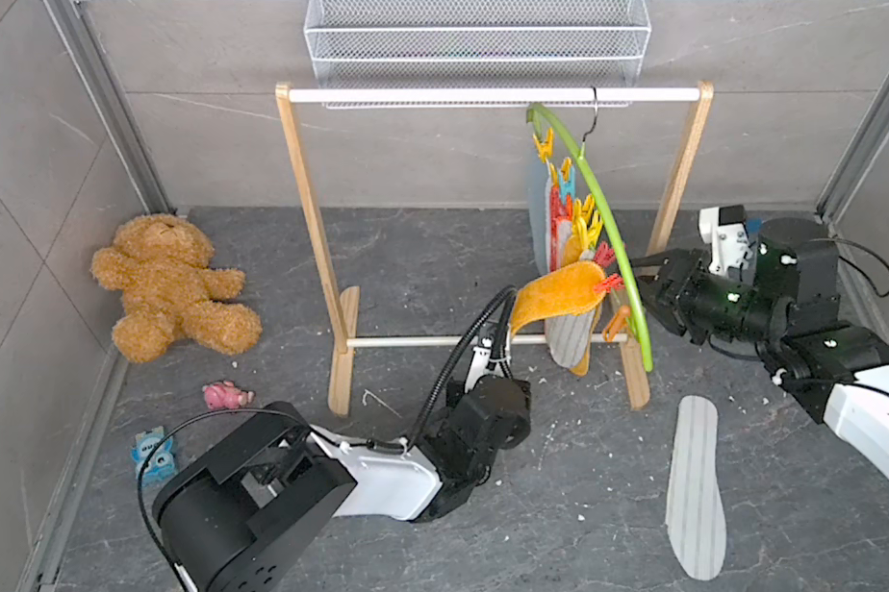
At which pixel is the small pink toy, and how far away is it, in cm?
(223, 395), 96.5 cm
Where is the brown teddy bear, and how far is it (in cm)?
(164, 273), 103.5 cm
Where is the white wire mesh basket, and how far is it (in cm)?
(366, 26), 93.8 cm
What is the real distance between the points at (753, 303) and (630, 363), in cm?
37.8
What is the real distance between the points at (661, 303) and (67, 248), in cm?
81.0
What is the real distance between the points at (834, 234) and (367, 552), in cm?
98.1
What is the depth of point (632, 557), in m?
0.858
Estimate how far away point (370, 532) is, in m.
0.875
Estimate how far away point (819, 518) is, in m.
0.893
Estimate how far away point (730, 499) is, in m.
0.907
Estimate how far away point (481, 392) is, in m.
0.716
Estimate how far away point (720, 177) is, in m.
1.216
